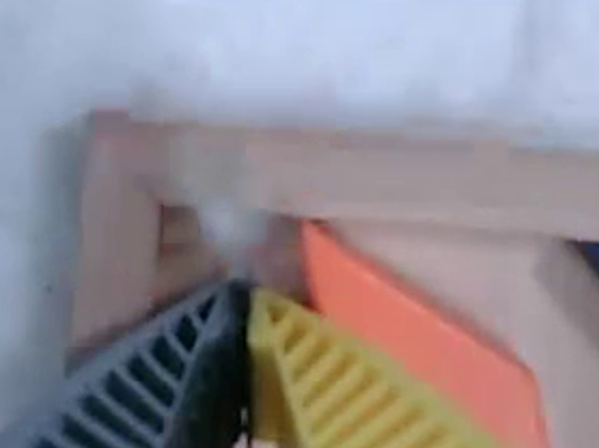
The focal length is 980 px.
**Question:** The spot at (287, 173) — depth (cm)? Round it. Format: JSON
**Answer:** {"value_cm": 10}

**Question:** Please estimate how far the spot at (287, 173) lies from the spot at (369, 194). (in cm) Round it. Format: JSON
**Answer:** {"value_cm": 1}

**Question:** Let me know the depth of the spot at (356, 283). (in cm) Round it. Format: JSON
**Answer:** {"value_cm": 11}

**Question:** Camera distance of the spot at (311, 108) (cm)? Round it. Format: JSON
**Answer:** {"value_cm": 11}

**Question:** How far is the spot at (67, 427) from where the picture was taken (cm)? Round it. Format: JSON
**Answer:** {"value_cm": 10}

